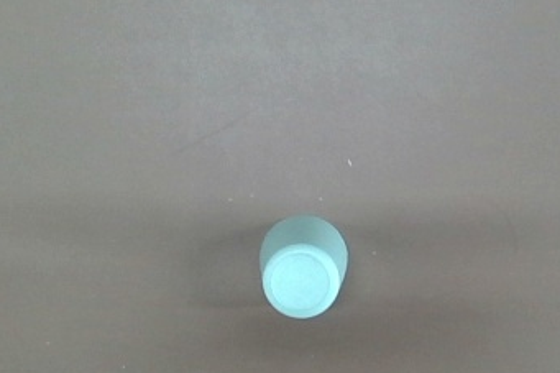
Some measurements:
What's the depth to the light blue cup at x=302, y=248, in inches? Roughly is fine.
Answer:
18 in
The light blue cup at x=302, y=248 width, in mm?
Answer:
64 mm
